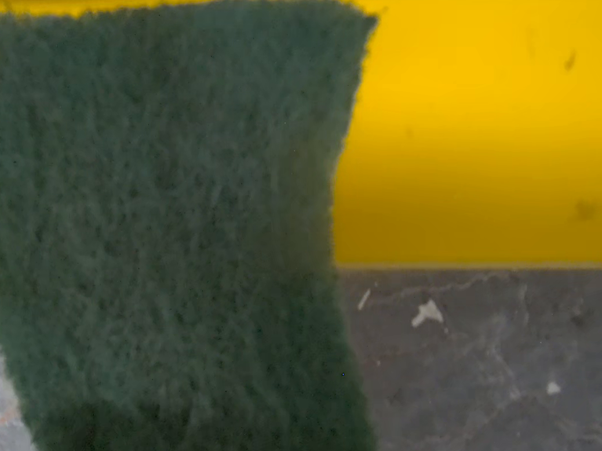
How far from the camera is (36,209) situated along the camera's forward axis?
0.056 meters

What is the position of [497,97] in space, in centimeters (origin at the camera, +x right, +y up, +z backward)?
(6.8, 4.2, -16.7)

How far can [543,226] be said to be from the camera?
0.157 metres

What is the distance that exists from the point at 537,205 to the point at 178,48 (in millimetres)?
140

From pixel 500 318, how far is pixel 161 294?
13.6cm

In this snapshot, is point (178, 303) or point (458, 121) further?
point (458, 121)

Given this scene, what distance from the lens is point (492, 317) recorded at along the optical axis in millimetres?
157

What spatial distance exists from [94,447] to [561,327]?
0.528 ft

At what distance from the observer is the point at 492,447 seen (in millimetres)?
145

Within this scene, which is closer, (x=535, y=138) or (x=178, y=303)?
(x=178, y=303)

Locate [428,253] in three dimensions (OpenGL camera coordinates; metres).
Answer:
(0.041, -0.010, -0.147)

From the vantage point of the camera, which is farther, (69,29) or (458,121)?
(458,121)

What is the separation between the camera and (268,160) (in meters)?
0.063

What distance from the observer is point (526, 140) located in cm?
16.4

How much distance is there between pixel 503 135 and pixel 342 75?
0.382 ft

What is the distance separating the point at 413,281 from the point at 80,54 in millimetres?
131

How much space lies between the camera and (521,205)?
6.20 inches

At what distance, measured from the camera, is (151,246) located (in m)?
0.060

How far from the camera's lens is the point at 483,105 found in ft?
0.542

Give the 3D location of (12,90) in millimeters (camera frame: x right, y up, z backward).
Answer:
(-46, 21, -56)

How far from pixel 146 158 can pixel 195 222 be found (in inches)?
0.49
